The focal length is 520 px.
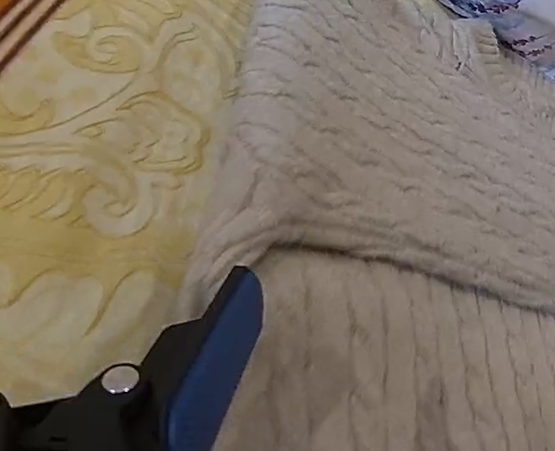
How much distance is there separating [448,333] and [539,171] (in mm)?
146

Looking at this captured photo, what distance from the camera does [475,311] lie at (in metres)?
0.191

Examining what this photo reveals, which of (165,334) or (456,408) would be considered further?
(456,408)

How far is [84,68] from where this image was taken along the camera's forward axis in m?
0.160

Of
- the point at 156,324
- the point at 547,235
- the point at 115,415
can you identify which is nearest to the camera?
the point at 115,415

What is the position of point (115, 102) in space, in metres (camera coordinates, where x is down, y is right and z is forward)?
(-0.037, -0.054, 0.161)

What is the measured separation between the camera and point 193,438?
8.3cm

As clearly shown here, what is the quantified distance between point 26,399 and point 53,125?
79mm

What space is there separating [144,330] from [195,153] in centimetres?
6.2

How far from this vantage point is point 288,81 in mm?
189

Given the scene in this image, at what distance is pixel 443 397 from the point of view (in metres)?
0.163

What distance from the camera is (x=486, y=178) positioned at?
23.6 cm

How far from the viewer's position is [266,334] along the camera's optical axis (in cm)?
14.4

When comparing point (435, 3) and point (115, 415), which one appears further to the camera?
point (435, 3)

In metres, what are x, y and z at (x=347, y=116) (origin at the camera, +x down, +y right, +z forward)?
(-0.043, 0.027, 0.201)

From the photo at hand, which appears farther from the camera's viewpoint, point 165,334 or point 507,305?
point 507,305

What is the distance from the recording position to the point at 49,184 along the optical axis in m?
0.139

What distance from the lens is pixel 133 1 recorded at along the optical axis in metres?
0.182

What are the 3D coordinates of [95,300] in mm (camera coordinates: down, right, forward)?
(21, -49, 132)

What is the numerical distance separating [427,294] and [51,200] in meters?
0.129

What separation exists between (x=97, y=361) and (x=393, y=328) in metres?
0.094

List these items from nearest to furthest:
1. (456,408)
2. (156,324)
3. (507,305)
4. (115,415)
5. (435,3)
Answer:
1. (115,415)
2. (156,324)
3. (456,408)
4. (507,305)
5. (435,3)

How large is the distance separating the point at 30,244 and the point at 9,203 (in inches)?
0.50
